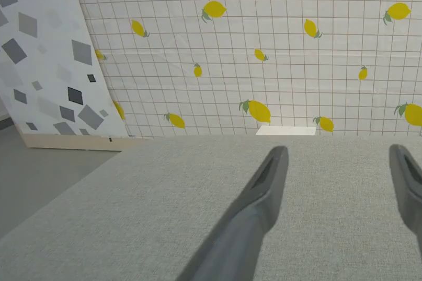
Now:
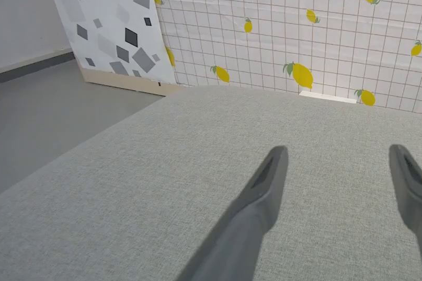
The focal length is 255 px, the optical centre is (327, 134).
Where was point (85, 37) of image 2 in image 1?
[24, 101]
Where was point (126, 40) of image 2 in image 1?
[69, 99]
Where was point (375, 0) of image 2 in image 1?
[317, 34]
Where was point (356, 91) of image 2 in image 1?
[314, 119]
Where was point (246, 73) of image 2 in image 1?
[202, 116]
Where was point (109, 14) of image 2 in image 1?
[48, 75]
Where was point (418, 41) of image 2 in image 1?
[363, 66]
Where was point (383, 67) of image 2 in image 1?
[336, 93]
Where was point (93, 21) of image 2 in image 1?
[32, 84]
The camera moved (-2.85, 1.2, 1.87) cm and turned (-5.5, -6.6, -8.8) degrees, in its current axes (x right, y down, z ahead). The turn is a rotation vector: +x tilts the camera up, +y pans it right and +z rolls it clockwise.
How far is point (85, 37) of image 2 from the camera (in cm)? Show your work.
Same point in image 1: (24, 101)
Lens distortion: too large to triangulate
Depth by eye ≈ 110.6 cm
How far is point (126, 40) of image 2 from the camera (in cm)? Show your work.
Same point in image 1: (69, 99)
Lens distortion: too large to triangulate
Depth by eye ≈ 106.6 cm
